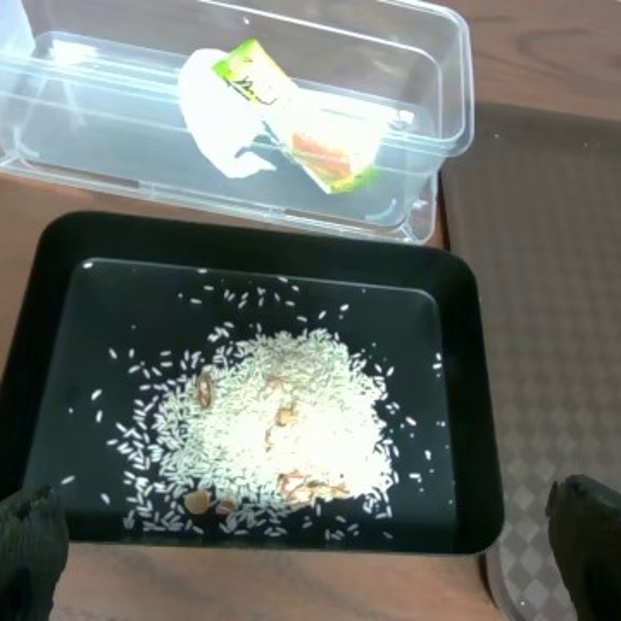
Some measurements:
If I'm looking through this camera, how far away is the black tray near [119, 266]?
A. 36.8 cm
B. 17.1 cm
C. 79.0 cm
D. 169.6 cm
A
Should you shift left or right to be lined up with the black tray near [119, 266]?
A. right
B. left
B
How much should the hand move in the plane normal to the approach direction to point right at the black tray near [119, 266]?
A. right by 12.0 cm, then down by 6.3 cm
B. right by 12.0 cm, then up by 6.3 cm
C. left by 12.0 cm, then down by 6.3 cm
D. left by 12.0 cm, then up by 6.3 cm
C
